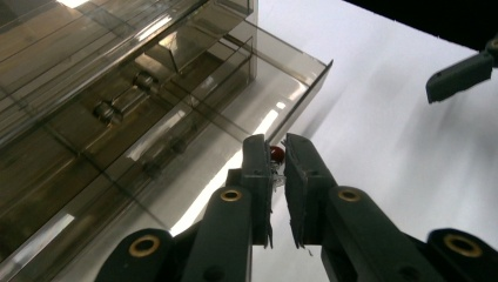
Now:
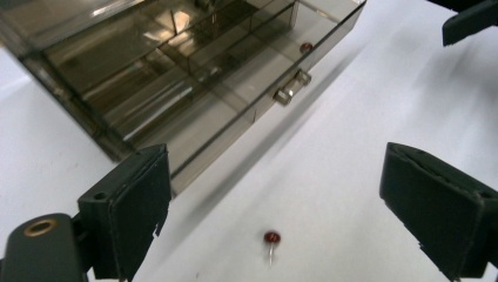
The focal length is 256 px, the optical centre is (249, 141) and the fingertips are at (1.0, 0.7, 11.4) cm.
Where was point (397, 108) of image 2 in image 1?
[380, 180]
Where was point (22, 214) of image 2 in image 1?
out of view
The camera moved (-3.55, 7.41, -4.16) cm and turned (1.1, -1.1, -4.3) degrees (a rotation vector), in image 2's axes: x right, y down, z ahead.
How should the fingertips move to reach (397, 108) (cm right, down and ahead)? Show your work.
In image 1: (380, 180)
Lens distortion: small
Corrected for the turn = (380, 180) rotated by (-1.1, 1.1, 4.3) degrees = (383, 196)
Shift in y = 196 − 108 = 88 px
Pixels from centre = 196 − 141 = 55 px
Depth = (focal length × move down − pixels from centre × move ahead) / shift = (256 × 7.41 − 55 × (-4.16)) / 88 = (1896.96 − (-228.8)) / 88 = 2125.76 / 88 = 24.2 cm
Right of the camera ≈ 14.2 cm
Down from the camera ≈ -3.1 cm
From the fingertips = (right, down, depth) − fingertips = (14.2, -3.1, 24.2) − (1.0, 0.7, 11.4) = (13.2, -3.8, 12.8) cm
Between the fingers? no
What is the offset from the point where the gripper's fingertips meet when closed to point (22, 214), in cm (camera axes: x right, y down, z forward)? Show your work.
In image 1: out of view, so can't triangulate
Estimated depth ≈ 17.7 cm
Right of the camera = (x − centre x) × depth / focal length = (22 − 249) × 17.7 / 256 = -15.7 cm
Down from the camera = (y − centre y) × depth / focal length = (214 − 141) × 17.7 / 256 = 5.0 cm
From the fingertips = (right, down, depth) − fingertips = (-15.7, 5.0, 17.7) − (1.0, 0.7, 11.4) = (-16.7, 4.3, 6.3) cm
Between the fingers? no
